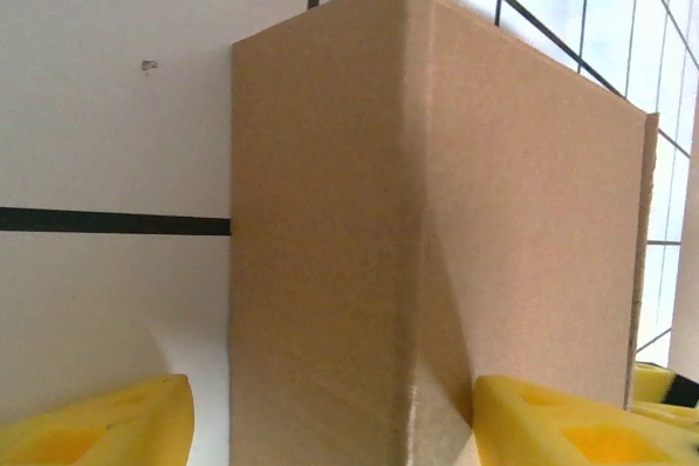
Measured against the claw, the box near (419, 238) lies right.
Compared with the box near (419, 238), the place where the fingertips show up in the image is lower.
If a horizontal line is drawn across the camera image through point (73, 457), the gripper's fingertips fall above it.
